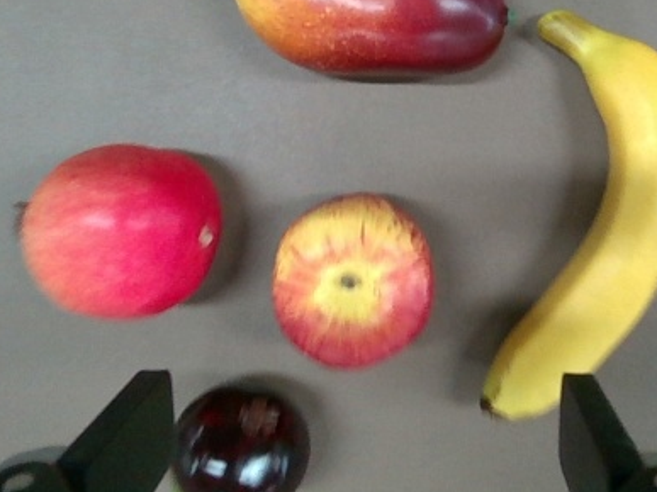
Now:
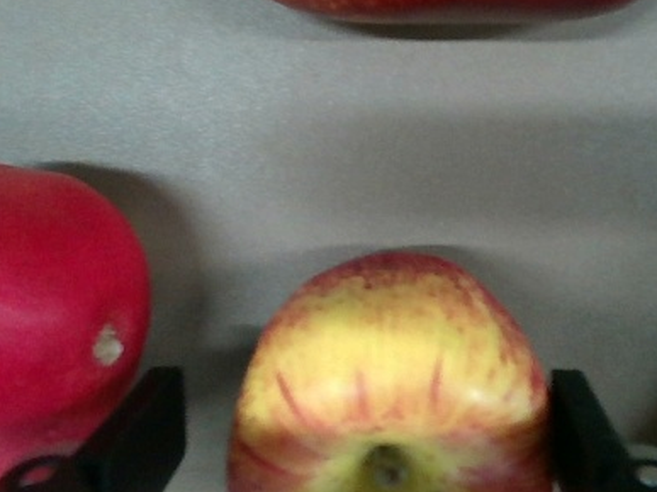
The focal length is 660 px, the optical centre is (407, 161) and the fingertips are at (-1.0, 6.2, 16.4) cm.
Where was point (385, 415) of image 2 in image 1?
[340, 256]
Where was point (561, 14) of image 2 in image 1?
[440, 71]
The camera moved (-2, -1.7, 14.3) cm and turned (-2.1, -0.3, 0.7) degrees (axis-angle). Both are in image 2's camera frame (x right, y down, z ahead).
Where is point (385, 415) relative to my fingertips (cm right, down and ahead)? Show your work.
In image 1: (340, 256)
Lens distortion: small
With the camera's turn undone = (340, 256) rotated by (2.1, 0.3, -0.7) degrees = (345, 232)
Shift in y = 232 − 415 = -183 px
Pixels from centre = 232 − 161 = 71 px
Depth = (focal length × move down − pixels from centre × move ahead) ÷ shift = (660 × (-1.7) − 71 × 14.3) ÷ (-183) = (-1122 − 1015.3) ÷ (-183) = -2137.3 ÷ (-183) = 11.7 cm
Right of the camera = (x − centre x) × depth ÷ focal length = (385 − 407) × 11.7 ÷ 660 = -0.4 cm
Down from the camera = (y − centre y) × depth ÷ focal length = (415 − 161) × 11.7 ÷ 660 = 4.5 cm
From the fingertips = (right, down, depth) − fingertips = (-0.4, 4.5, 11.7) − (-1.0, 6.2, 16.4) = (0.6, -1.7, -4.7) cm
Would closing now pinch that exact spot? no
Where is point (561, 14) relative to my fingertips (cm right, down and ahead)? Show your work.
In image 1: (440, 71)
Lens distortion: small
With the camera's turn undone = (440, 71) rotated by (2.1, 0.3, -0.7) degrees = (442, 46)
Shift in x = 442 − 561 = -119 px
Pixels from centre = 442 − 407 = 35 px
Depth = (focal length × move right − pixels from centre × move ahead) ÷ shift = (660 × (-2) − 35 × 14.3) ÷ (-119) = (-1320 − 500.5) ÷ (-119) = -1820.5 ÷ (-119) = 15.3 cm
Right of the camera = (x − centre x) × depth ÷ focal length = (561 − 407) × 15.3 ÷ 660 = 3.6 cm
Down from the camera = (y − centre y) × depth ÷ focal length = (14 − 161) × 15.3 ÷ 660 = -3.4 cm
From the fingertips = (right, down, depth) − fingertips = (3.6, -3.4, 15.3) − (-1.0, 6.2, 16.4) = (4.6, -9.6, -1.1) cm
Would closing now pinch that exact spot? no
